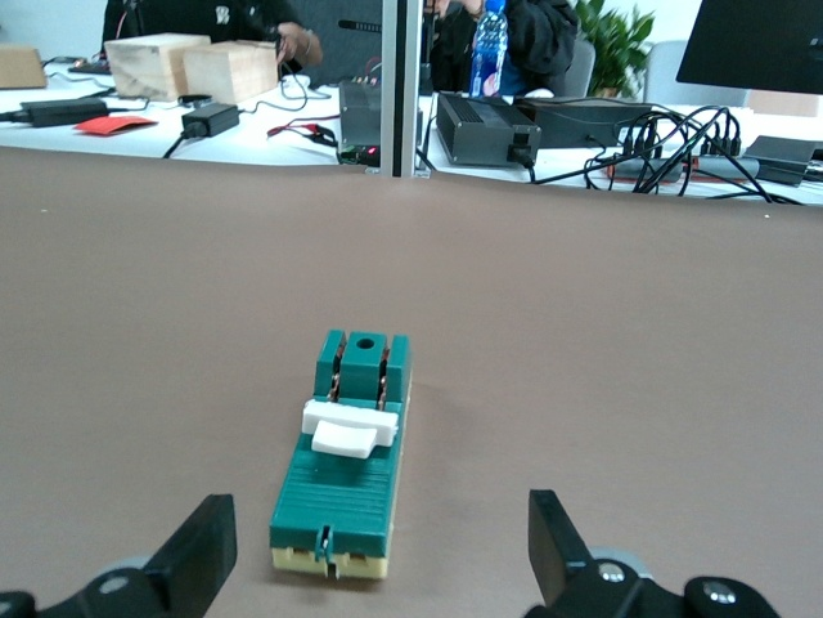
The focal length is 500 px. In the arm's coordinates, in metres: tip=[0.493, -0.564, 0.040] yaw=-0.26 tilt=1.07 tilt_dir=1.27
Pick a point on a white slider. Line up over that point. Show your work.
White slider: pixel (347, 428)
Going straight down, the gripper lands at: (383, 539)
Offset right in the image: about -0.016 m
Offset up in the image: about 0.036 m
Image right, in the arm's axes = (cos(yaw), sin(yaw)) = (cos(-0.26), sin(-0.26)) = (0.966, -0.257)
Image up, in the arm's axes = (-sin(yaw), cos(yaw)) = (0.257, 0.966)
Move = offset right * image right + offset up * image up = -0.016 * (0.966, -0.257) + 0.036 * (0.257, 0.966) = (-0.006, 0.039) m
Target = tip + move = (0.493, -0.564) + (-0.006, 0.039) = (0.487, -0.525) m
Distance to move = sqrt((-0.006)^2 + 0.039^2) = 0.039 m
Lined up before moving (within 0.02 m)? 0.039 >= 0.02, so no
